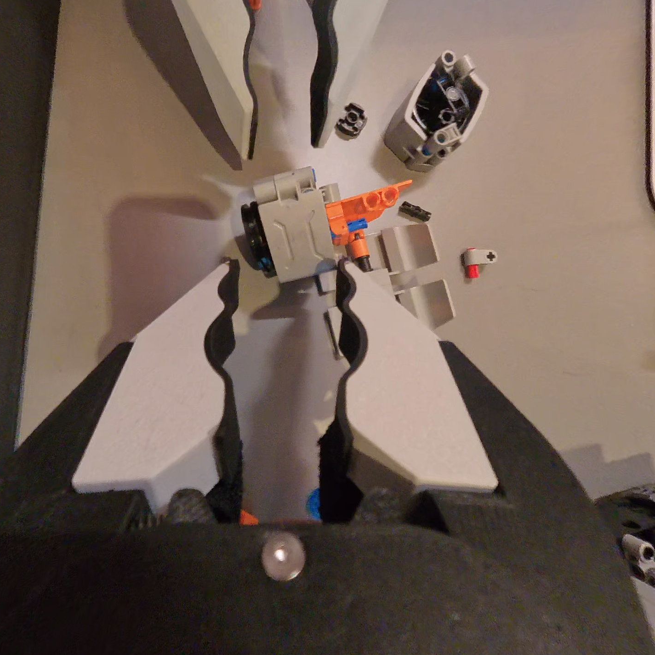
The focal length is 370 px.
**Question:** How far into the scene is the surface at [315, 390], counting from the camera?
A) 30.3 cm B) 51.4 cm C) 10.5 cm D) 17.9 cm
**Answer:** D) 17.9 cm

**Question:** Determine whether the surface at [579, 392] is positioned at a distance of less than 10 cm from the camera.
A) No B) Yes
**Answer:** A) No

**Question:** What's the distance to the surface at [32, 58] from the camera position?
A) 13.6 cm B) 7.4 cm
**Answer:** A) 13.6 cm

**Question:** Depth-wise, which is further back, the surface at [10, 9] or the surface at [558, 210]?
A) the surface at [558, 210] B) the surface at [10, 9]
**Answer:** A) the surface at [558, 210]

